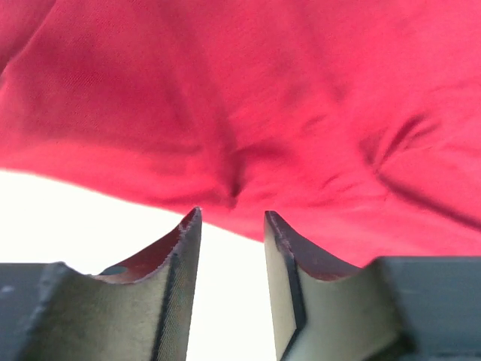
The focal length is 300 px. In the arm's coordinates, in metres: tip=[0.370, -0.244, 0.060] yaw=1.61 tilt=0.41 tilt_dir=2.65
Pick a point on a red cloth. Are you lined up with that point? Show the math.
Red cloth: at (326, 113)
Where the gripper would land: (220, 177)
Offset right in the picture ~ 0.065 m
Offset up in the picture ~ 0.038 m
Picture right, in the arm's axes = (cos(yaw), sin(yaw)) = (cos(1.61), sin(1.61)) = (-0.039, 0.999)
Picture up, in the arm's axes = (-sin(yaw), cos(yaw)) = (-0.999, -0.039)
Move = offset right * picture right + offset up * picture up = 0.065 * (-0.039, 0.999) + 0.038 * (-0.999, -0.039) = (-0.040, 0.063) m
Target = tip + move = (0.370, -0.244) + (-0.040, 0.063) = (0.330, -0.181) m
Distance to move = sqrt((-0.040)**2 + 0.063**2) = 0.075 m
Lined up (within 0.02 m)? 0.075 >= 0.02, so no
